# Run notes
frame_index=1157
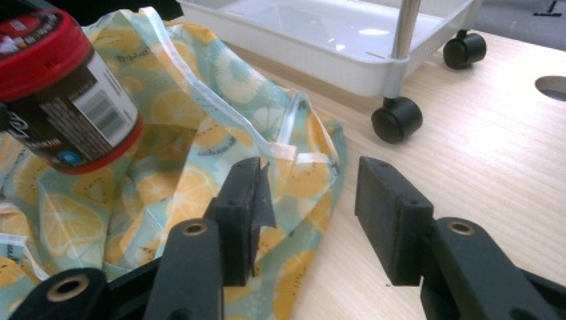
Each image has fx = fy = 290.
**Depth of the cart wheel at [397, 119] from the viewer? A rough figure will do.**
around 24cm

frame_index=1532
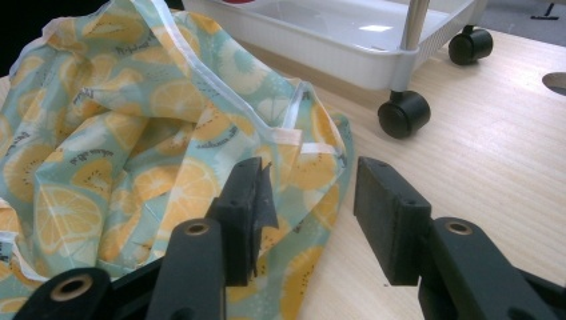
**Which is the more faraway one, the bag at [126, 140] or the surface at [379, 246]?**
the bag at [126, 140]

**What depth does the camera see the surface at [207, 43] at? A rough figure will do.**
around 21cm

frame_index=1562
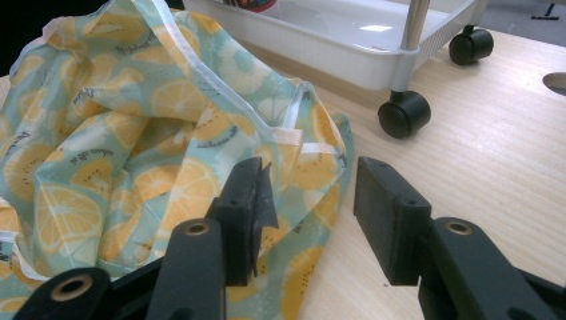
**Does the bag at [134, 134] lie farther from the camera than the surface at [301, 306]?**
yep

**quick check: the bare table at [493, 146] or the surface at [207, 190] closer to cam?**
the surface at [207, 190]

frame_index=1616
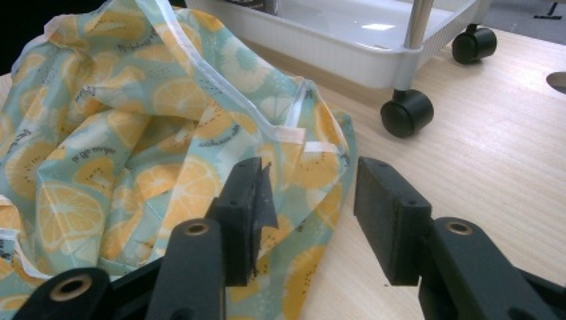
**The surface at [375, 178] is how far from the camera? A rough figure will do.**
around 9cm

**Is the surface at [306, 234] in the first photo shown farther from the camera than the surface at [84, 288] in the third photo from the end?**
yep

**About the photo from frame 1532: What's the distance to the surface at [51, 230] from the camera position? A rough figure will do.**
around 16cm

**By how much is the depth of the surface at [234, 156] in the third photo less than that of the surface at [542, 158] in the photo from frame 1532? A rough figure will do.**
5cm

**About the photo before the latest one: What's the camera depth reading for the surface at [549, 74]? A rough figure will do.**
around 31cm

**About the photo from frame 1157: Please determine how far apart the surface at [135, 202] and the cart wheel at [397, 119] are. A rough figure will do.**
around 22cm

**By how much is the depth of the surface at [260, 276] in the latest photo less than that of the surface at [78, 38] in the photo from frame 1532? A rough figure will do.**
9cm

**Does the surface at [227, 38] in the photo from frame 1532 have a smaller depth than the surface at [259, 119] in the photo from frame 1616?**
nope

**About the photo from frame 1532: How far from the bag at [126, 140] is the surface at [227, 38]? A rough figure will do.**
around 11cm

